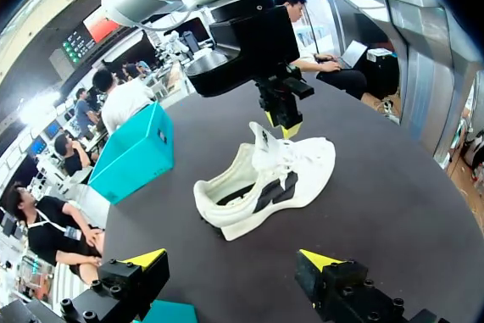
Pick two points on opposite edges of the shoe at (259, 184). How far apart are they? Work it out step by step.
True span ≈ 22.0 cm
Opposite edges: (220, 229), (300, 140)
Apparent span = √((300 - 220)² + (229 - 140)²) = 120 px
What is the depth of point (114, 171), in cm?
48.4
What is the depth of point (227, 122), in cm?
59.7
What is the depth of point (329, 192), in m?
0.31
